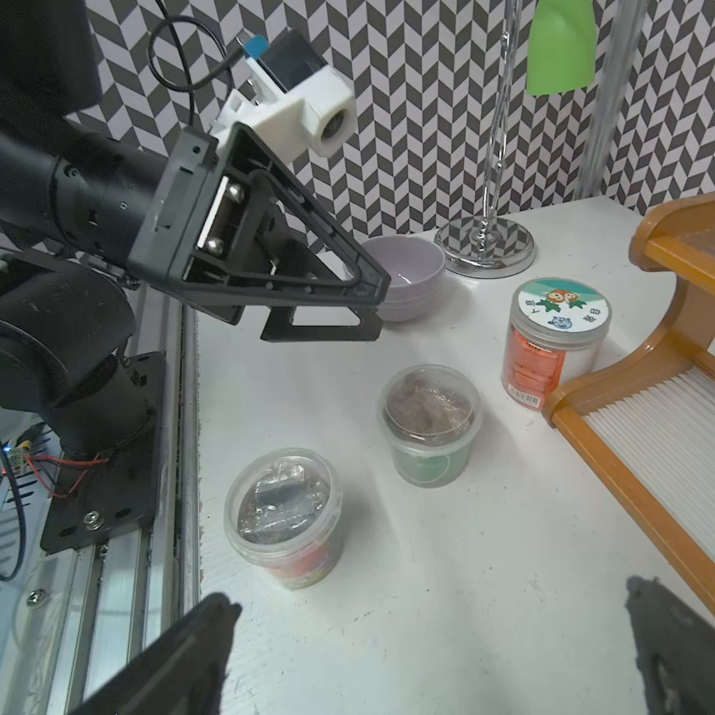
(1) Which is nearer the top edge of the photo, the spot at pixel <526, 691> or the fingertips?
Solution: the fingertips
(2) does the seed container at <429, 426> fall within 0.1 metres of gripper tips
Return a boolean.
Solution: false
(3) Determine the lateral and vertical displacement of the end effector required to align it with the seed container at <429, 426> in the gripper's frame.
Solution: 0.016 metres right; 0.072 metres down
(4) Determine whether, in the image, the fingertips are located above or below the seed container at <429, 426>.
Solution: below
